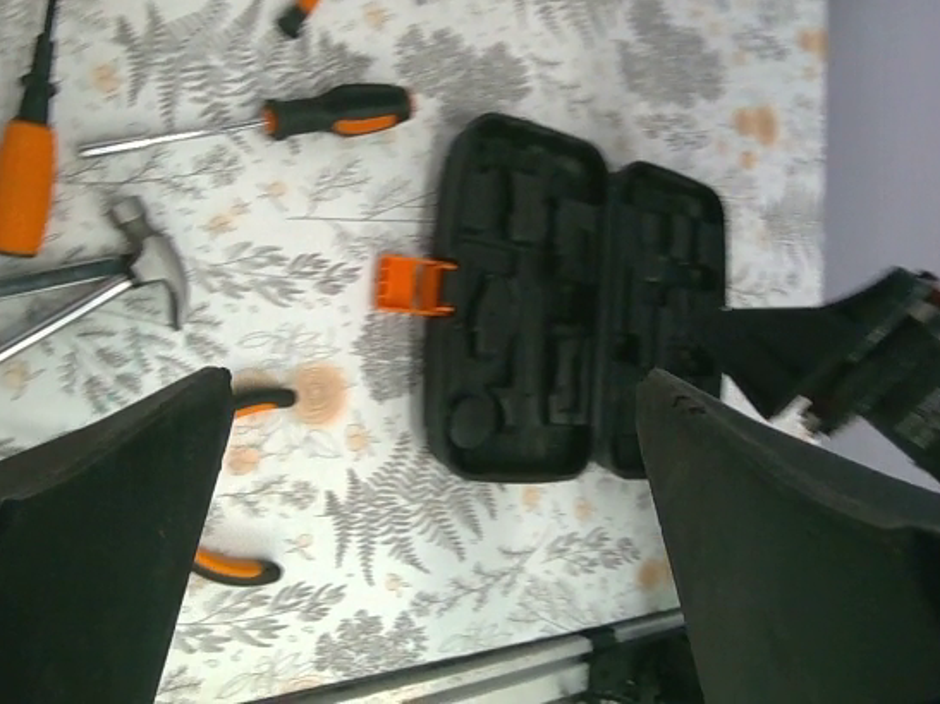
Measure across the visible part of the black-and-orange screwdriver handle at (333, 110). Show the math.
Real size: about 9.4 cm
Edges: (262, 114), (413, 107)
Size in pixels = sqrt((413 - 262)^2 + (114 - 107)^2) = 151 px
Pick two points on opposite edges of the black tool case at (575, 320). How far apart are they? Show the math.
Real size: about 25.1 cm
Edges: (564, 477), (588, 143)
Size in pixels = sqrt((588 - 564)^2 + (477 - 143)^2) = 335 px
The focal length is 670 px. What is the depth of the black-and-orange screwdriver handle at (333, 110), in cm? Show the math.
Distance from the camera = focal length * real size / size in pixels = 670 * 9.4 / 151 = 41.7 cm
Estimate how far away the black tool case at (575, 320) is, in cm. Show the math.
Distance from the camera = focal length * real size / size in pixels = 670 * 25.1 / 335 = 50.2 cm
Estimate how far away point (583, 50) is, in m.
0.556
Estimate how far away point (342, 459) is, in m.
0.424
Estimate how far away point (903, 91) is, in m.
0.750
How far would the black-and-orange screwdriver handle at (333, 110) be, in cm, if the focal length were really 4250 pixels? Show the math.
Distance from the camera = focal length * real size / size in pixels = 4250 * 9.4 / 151 = 264.6 cm
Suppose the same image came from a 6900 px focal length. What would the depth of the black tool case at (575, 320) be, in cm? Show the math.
Distance from the camera = focal length * real size / size in pixels = 6900 * 25.1 / 335 = 517.0 cm
